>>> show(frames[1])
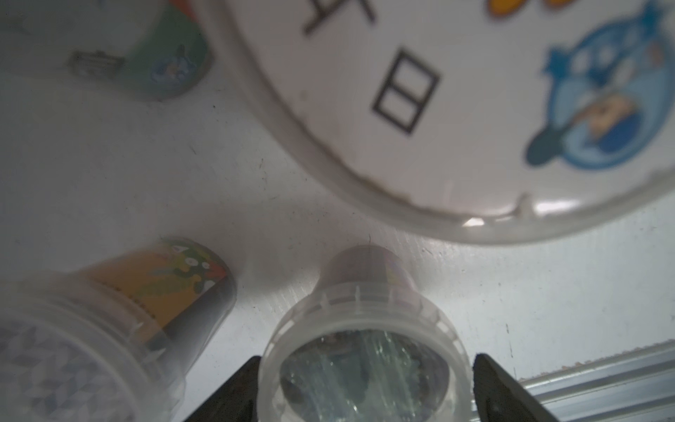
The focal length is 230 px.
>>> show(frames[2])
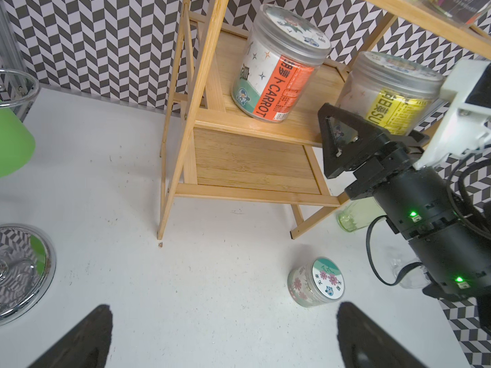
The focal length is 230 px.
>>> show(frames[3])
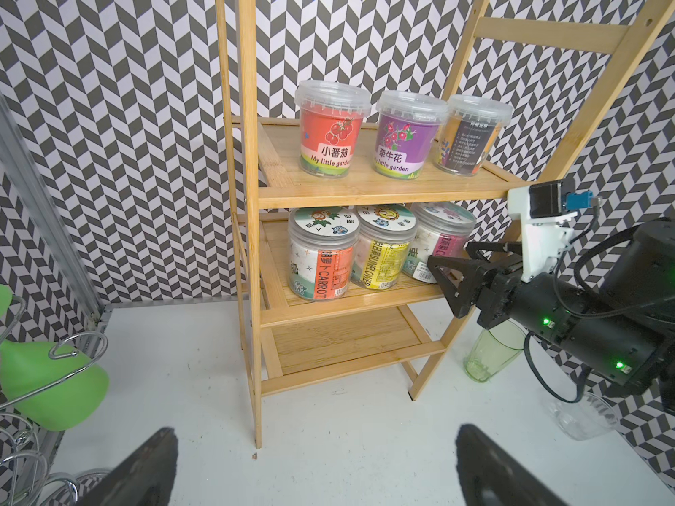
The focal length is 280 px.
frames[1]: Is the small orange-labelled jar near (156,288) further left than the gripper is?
yes

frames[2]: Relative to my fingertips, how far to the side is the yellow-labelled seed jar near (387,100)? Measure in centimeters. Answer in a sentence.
The lateral shift required before the jaws line up with the yellow-labelled seed jar near (387,100) is 18.0 cm to the right.

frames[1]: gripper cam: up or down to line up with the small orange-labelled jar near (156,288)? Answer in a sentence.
The gripper, to aim squarely at the small orange-labelled jar near (156,288), must move in the image up.

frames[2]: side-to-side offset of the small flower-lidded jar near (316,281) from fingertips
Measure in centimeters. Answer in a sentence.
The side-to-side move that centers the gripper on the small flower-lidded jar near (316,281) is 19.7 cm to the right.

